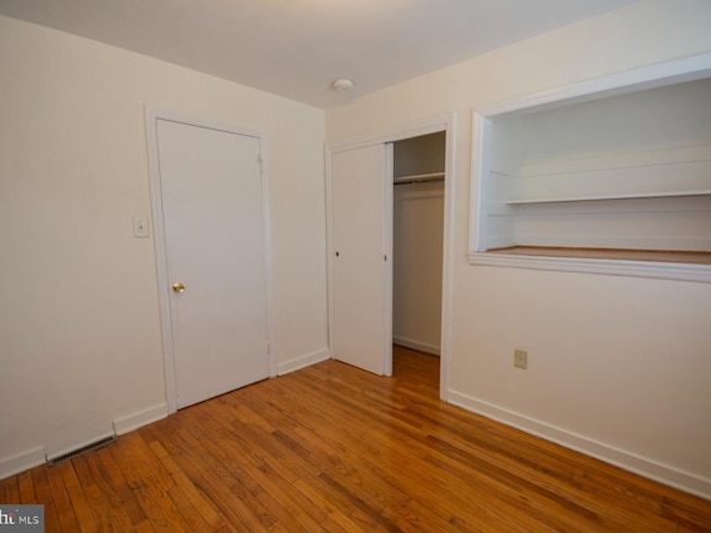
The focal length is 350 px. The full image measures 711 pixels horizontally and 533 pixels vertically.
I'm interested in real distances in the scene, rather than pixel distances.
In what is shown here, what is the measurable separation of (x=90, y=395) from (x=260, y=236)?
4.92ft

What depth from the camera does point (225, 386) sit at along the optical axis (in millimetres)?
2732

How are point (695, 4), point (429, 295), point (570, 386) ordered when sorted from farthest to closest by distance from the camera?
point (429, 295)
point (570, 386)
point (695, 4)

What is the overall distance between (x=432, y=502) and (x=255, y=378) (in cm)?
175

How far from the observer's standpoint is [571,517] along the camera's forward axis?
5.09 feet

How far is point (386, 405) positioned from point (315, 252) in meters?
1.48

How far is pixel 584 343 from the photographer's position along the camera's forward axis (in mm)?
1966

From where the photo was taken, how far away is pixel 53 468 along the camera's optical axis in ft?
6.28

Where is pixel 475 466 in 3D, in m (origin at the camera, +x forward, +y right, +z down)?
(1.89, 0.65, 1.08)

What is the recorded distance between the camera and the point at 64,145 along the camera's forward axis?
1.95 metres

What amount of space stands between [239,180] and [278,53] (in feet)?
3.06

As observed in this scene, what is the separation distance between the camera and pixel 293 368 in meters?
3.15

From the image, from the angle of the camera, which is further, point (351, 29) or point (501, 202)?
point (501, 202)

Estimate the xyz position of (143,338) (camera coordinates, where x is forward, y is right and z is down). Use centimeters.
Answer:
(231, -140, 48)

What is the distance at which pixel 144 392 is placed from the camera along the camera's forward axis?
233cm

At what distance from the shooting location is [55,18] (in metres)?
1.78

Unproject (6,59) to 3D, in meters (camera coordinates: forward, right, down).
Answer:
(1.77, -1.76, -1.05)

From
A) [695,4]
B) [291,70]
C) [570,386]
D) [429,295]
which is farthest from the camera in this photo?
[429,295]

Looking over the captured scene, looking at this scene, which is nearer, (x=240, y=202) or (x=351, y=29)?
(x=351, y=29)

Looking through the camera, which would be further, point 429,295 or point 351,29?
point 429,295

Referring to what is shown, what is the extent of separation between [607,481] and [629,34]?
2234mm

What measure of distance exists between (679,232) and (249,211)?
9.44 feet

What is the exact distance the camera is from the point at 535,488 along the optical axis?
172cm
